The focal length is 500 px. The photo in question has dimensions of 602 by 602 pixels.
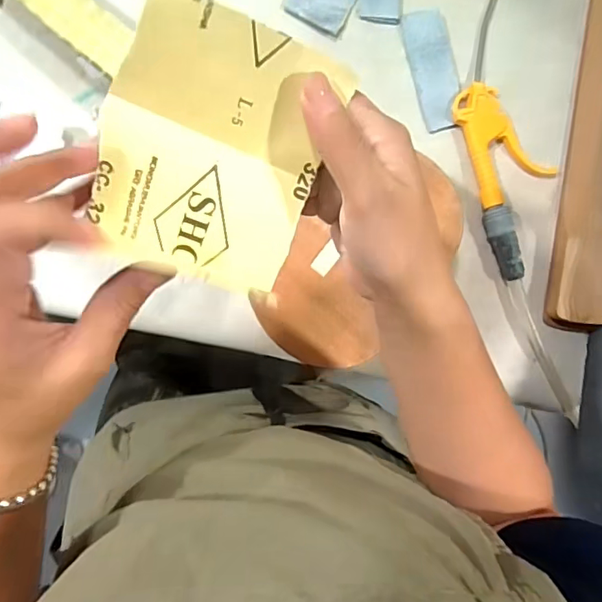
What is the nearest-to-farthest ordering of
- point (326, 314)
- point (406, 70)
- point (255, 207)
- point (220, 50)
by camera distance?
point (220, 50), point (255, 207), point (326, 314), point (406, 70)

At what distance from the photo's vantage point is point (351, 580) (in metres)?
0.183

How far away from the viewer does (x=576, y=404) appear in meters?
0.520

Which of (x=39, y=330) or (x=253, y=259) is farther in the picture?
(x=253, y=259)

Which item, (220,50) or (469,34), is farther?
(469,34)

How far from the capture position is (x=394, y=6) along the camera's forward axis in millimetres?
496

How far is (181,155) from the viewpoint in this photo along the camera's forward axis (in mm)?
218

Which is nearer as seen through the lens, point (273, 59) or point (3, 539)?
point (273, 59)

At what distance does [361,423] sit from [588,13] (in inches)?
19.47

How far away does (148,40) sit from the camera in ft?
0.617

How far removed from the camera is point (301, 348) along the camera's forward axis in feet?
1.399

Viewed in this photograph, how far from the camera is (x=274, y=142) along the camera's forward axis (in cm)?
22.3

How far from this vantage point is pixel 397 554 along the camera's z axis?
19.4cm

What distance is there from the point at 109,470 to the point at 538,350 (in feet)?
1.478

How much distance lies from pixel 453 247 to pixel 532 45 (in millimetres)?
257

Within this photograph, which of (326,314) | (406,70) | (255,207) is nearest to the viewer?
(255,207)

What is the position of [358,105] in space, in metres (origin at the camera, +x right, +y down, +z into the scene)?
(0.025, -0.083, 0.212)

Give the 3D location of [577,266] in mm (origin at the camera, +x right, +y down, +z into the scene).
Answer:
(277, -35, 488)

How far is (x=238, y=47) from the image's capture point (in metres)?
0.194

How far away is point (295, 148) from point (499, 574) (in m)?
0.196

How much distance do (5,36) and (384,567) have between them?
53.0cm

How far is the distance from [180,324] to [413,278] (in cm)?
30.6

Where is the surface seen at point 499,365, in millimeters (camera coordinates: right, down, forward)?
(208, 67, 516)
